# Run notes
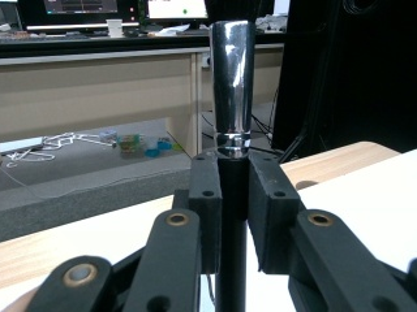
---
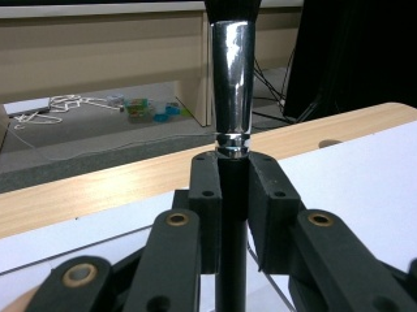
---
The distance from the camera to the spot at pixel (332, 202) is 0.29 m.
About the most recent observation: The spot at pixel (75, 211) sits 0.30 m from the camera.
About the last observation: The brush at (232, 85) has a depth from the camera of 0.09 m.
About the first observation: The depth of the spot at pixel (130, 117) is 1.51 m.
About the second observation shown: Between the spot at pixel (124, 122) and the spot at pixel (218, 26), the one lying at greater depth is the spot at pixel (124, 122).
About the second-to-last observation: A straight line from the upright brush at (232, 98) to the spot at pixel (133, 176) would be 1.67 m long.
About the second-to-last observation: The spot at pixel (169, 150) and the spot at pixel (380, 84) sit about 1.35 m from each other.
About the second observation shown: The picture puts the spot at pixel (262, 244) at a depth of 0.08 m.
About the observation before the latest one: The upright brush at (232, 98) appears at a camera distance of 0.10 m.
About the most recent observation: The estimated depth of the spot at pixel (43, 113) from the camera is 1.97 m.
